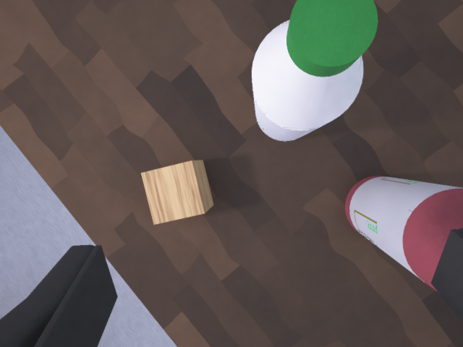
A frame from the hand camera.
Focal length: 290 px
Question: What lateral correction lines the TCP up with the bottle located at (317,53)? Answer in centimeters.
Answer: 1.9cm right, approximately.

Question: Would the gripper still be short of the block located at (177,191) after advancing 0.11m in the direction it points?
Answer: Yes.

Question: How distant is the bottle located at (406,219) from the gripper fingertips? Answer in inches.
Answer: Something like 5.2in.

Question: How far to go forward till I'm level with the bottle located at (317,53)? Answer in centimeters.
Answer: Roughly 5.0cm.

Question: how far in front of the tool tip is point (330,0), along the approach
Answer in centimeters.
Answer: Around 5.7cm to go.

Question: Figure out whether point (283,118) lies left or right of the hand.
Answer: Easy: right.

